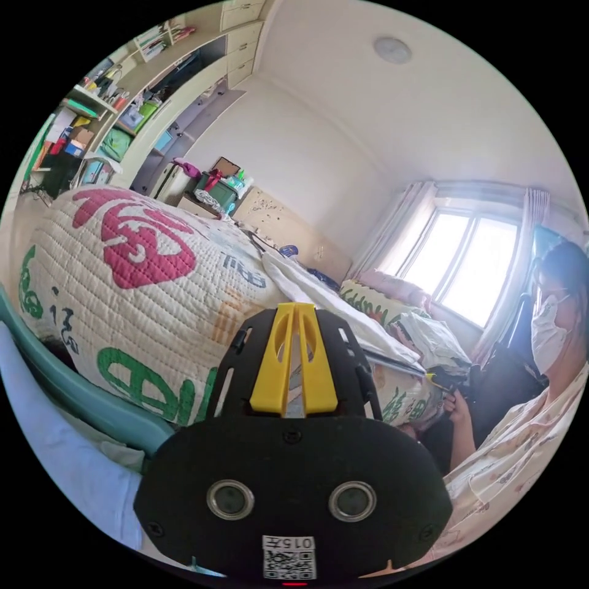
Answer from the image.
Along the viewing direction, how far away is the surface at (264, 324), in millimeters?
99
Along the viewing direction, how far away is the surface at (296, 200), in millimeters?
2171
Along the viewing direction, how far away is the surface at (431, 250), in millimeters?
1877
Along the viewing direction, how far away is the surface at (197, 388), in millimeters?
128
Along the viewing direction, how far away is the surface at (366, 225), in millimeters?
2622
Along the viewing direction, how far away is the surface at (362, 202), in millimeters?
2451
